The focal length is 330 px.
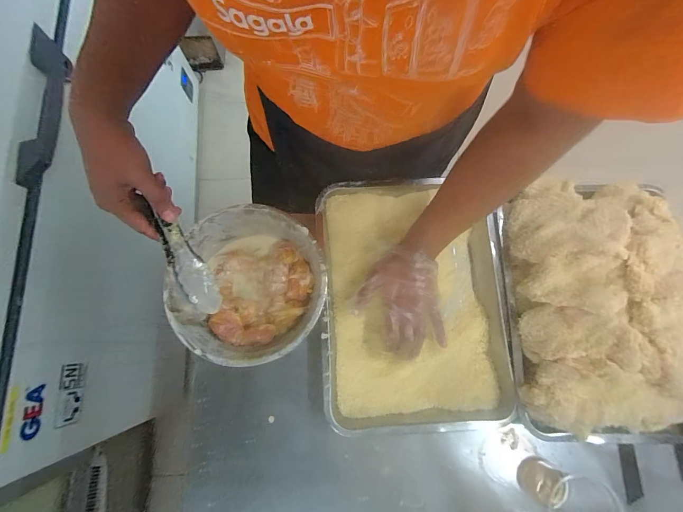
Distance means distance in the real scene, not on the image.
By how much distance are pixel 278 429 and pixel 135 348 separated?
62.0cm

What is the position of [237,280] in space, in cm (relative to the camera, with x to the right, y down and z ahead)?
(-17.2, 4.1, 55.2)

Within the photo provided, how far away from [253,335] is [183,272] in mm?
157

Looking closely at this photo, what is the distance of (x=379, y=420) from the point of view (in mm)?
499

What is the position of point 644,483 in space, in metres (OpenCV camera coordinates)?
(0.450, 0.337, 0.497)

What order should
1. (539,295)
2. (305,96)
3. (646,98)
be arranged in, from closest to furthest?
(646,98) → (305,96) → (539,295)

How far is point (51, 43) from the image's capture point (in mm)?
713

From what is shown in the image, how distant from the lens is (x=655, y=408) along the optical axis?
442 mm

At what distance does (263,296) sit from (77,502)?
91.1 cm

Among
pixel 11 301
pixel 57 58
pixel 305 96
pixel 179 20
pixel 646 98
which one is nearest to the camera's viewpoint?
pixel 646 98

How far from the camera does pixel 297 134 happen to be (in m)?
0.53

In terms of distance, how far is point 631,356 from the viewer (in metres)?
0.42

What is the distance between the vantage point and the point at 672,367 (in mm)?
421

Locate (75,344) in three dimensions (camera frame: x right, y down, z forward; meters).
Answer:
(-0.583, 0.194, 0.734)

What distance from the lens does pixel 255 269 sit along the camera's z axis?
1.774ft

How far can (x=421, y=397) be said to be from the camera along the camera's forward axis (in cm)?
51.8

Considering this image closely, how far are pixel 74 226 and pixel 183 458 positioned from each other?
0.93 meters

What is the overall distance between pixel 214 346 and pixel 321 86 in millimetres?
372

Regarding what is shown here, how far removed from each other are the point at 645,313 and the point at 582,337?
0.08m

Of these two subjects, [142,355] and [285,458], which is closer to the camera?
[285,458]

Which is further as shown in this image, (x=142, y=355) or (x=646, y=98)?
(x=142, y=355)

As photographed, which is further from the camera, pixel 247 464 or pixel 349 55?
pixel 247 464

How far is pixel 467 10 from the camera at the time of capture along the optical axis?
19.1cm
